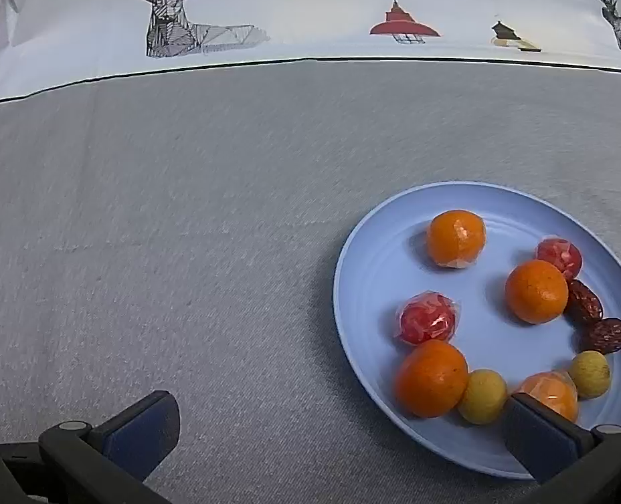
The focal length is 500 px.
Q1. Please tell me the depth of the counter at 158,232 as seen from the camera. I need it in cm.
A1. 31.3 centimetres.

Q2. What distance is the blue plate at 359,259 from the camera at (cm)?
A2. 28.9 centimetres.

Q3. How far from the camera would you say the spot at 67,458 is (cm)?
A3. 7.8 centimetres.

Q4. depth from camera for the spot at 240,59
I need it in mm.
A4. 458 millimetres.

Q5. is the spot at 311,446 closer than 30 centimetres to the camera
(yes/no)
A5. Yes.

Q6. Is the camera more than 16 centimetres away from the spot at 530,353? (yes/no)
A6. Yes.

